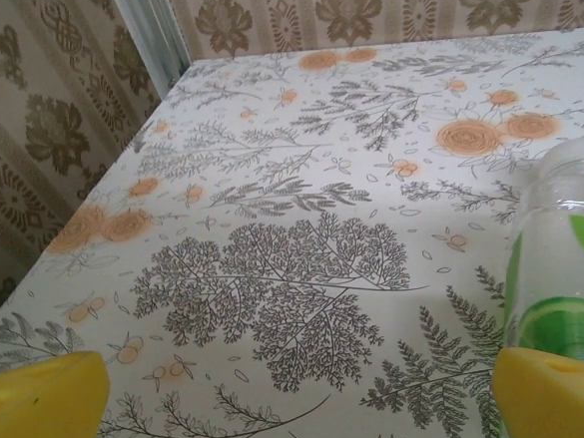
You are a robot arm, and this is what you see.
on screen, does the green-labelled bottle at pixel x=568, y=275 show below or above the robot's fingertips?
In the image, the green-labelled bottle at pixel x=568, y=275 is above the robot's fingertips.
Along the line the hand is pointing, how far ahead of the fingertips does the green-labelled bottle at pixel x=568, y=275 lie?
Close to 0.036 m.
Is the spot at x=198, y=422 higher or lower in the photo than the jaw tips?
The spot at x=198, y=422 is lower in the photo.
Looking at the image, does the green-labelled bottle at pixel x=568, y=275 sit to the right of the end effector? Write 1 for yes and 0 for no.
1
